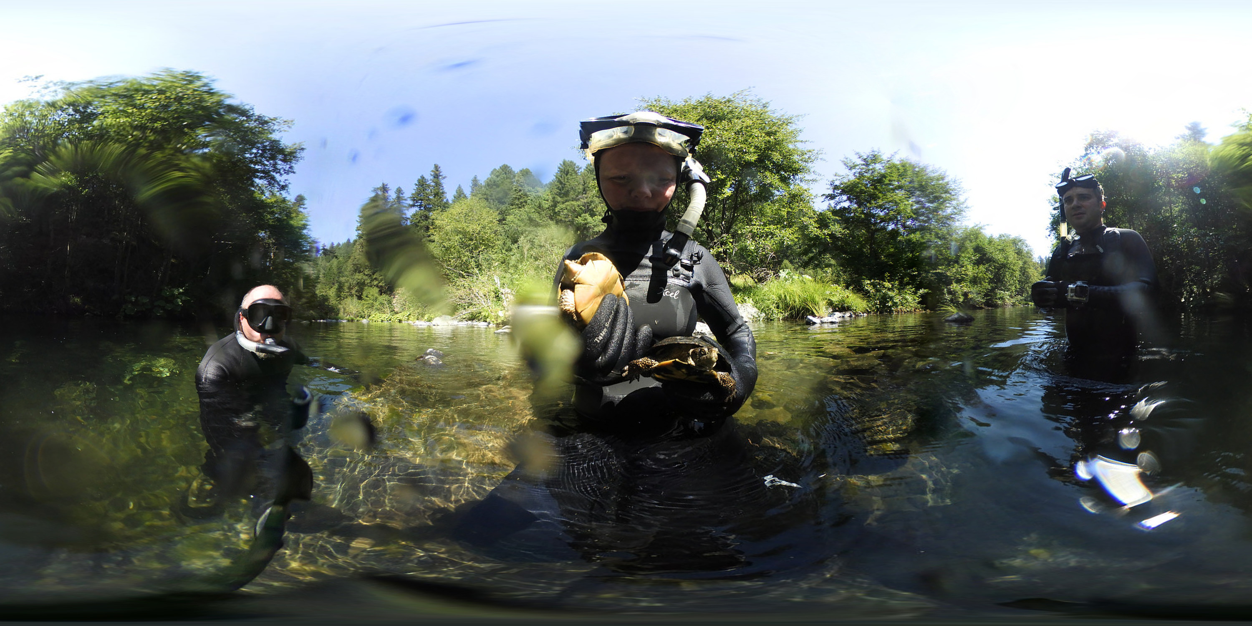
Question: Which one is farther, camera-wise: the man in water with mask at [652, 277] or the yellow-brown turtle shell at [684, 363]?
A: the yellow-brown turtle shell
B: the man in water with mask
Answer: B

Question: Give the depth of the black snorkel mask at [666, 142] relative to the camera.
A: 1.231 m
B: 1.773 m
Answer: A

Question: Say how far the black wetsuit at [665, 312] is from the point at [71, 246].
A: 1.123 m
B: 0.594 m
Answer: A

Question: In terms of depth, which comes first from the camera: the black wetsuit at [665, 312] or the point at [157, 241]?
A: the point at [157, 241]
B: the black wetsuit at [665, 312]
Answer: A

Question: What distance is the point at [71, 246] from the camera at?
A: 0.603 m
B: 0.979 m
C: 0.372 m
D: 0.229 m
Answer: B

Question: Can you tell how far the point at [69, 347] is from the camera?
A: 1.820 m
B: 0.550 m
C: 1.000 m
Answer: C

